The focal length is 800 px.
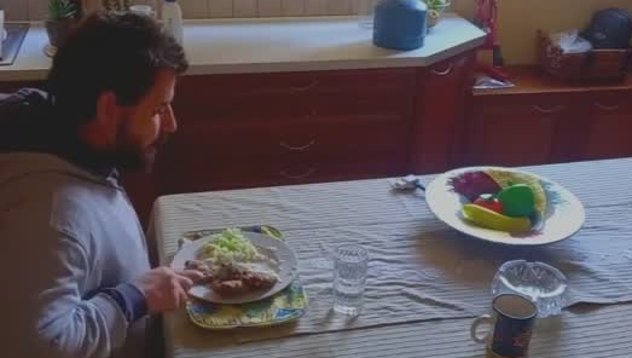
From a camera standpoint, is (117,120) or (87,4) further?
(87,4)

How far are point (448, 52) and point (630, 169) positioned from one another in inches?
35.0

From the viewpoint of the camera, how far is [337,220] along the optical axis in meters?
1.77

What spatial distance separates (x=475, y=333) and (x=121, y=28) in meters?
0.81

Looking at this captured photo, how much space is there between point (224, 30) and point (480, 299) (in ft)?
5.57

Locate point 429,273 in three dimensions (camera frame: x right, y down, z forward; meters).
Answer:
(0.23, 0.19, 1.59)

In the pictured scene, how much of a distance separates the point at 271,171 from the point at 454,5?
3.49ft

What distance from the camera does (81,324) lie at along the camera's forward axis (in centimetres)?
125

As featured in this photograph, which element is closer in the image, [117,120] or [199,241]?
[117,120]

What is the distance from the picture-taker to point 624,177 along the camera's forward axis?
202cm

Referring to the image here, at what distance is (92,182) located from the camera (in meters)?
1.38

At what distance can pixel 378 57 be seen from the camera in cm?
267

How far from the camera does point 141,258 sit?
1.51m

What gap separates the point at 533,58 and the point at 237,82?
143 cm

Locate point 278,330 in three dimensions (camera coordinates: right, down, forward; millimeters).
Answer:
(-66, 268, 1408)

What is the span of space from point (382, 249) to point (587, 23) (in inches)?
85.2

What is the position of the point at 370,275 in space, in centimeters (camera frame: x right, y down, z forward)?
(11, 19, 158)

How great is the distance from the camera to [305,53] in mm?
2684

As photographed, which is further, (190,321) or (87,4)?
(87,4)

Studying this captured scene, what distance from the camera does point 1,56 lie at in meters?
2.51

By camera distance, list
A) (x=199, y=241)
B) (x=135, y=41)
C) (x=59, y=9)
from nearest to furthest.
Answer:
(x=135, y=41) < (x=199, y=241) < (x=59, y=9)

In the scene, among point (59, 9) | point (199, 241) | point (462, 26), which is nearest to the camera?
point (199, 241)

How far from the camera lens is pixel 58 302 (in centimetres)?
122
